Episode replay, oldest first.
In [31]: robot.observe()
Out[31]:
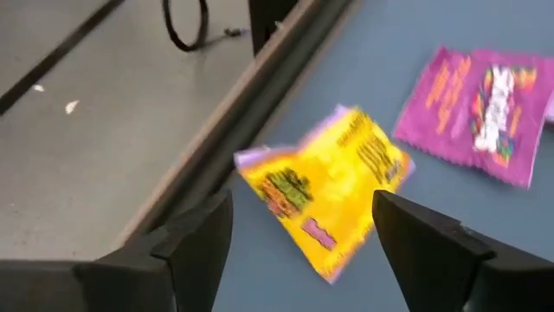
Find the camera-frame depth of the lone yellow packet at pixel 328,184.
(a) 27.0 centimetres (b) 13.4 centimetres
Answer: b
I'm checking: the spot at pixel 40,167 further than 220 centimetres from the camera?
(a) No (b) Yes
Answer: a
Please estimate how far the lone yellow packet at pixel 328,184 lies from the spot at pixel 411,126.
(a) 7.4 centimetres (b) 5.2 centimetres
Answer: a
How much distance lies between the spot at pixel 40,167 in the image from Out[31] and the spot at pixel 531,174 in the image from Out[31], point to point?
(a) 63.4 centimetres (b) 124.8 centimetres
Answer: b
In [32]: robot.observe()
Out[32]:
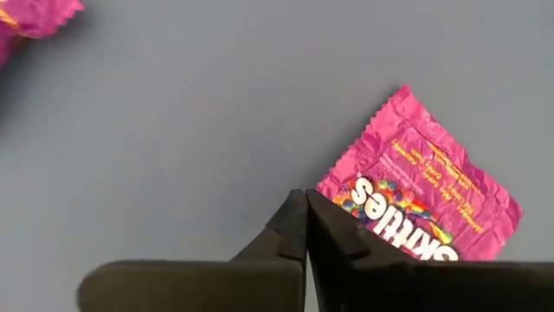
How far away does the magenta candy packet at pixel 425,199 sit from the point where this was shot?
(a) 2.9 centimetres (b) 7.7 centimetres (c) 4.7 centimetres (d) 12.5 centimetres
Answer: d
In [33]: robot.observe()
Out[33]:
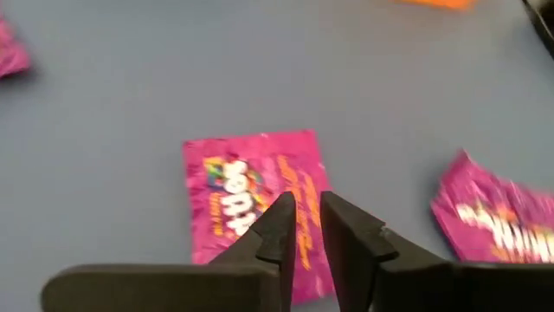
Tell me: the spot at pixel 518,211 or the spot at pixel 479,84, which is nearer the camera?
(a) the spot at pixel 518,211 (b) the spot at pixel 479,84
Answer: a
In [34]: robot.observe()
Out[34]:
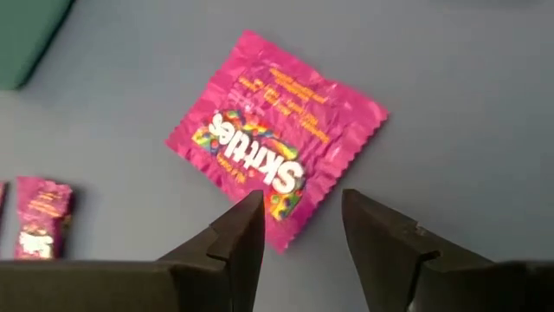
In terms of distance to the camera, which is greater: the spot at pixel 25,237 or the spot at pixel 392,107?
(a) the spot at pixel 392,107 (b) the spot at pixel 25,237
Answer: b
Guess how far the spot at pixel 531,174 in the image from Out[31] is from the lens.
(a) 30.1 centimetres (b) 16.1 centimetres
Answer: b
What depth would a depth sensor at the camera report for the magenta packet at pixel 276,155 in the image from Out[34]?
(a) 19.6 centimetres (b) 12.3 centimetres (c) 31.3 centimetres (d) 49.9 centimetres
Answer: b
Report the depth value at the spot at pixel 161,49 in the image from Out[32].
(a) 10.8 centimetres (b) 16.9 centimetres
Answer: a
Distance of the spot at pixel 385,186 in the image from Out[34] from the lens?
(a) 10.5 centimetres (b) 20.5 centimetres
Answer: a
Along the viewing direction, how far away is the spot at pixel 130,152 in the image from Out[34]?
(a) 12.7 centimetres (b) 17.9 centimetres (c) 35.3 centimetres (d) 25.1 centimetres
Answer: b
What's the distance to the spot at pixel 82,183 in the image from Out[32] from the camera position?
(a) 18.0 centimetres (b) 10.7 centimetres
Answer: b
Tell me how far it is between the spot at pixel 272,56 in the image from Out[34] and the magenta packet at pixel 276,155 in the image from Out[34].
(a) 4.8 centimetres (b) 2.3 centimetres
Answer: a
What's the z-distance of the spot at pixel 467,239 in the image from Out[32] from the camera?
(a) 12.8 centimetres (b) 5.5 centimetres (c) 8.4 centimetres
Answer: a
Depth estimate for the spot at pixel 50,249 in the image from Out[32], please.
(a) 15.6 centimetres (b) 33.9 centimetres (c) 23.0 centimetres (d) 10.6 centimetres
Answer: d
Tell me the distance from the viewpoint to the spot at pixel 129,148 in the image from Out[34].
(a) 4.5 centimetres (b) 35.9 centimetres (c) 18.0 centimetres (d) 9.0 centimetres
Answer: c
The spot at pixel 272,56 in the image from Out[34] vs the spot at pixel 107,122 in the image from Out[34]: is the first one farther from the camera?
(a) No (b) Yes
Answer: a
